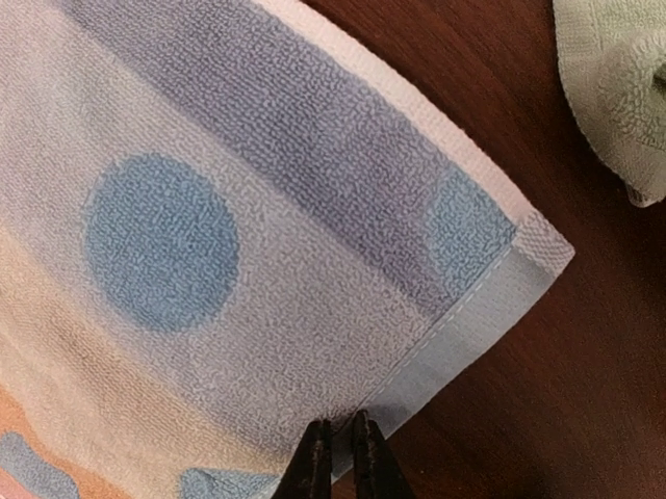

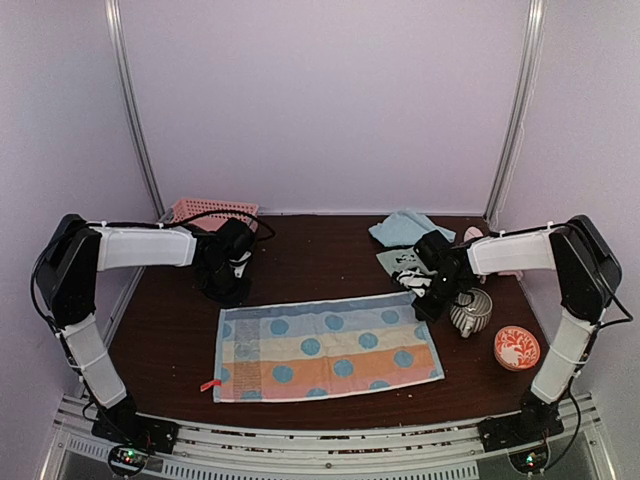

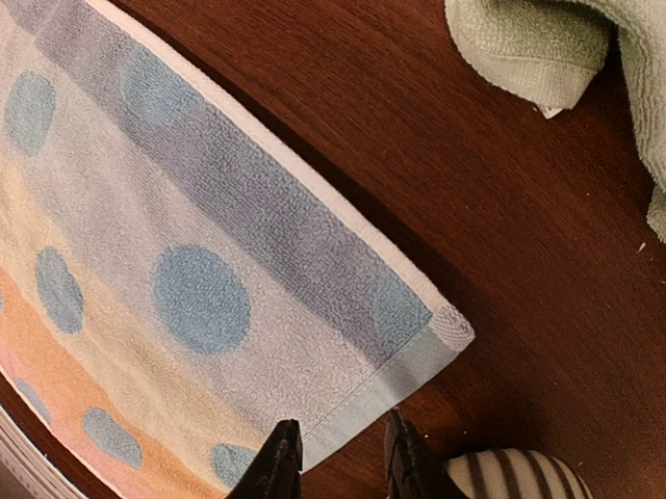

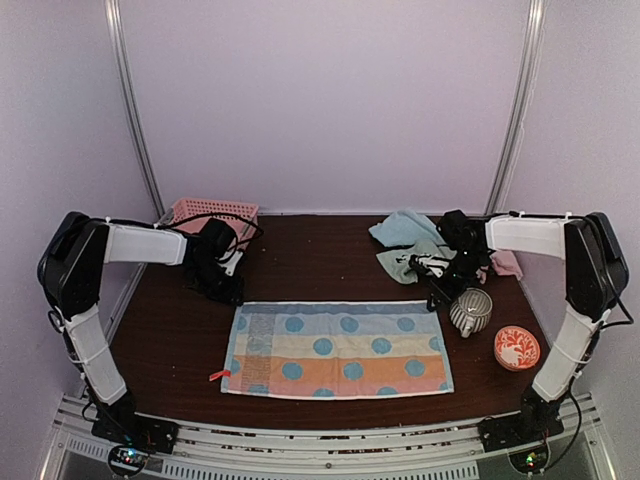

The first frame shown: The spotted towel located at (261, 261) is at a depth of 8.2 cm.
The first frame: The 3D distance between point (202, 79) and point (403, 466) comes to 12.6 cm.
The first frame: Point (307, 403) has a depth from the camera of 9.0 cm.
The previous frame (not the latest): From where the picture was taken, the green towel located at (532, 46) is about 7.5 cm away.
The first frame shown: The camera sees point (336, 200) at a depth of 8.1 cm.
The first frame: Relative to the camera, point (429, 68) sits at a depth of 7.8 cm.
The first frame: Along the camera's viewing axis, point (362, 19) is 7.5 cm out.
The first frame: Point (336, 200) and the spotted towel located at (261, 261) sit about 2.3 cm from each other.
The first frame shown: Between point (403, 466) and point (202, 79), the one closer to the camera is point (202, 79).
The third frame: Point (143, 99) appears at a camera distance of 11.8 cm.
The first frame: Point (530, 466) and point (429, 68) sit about 14.2 cm from each other.
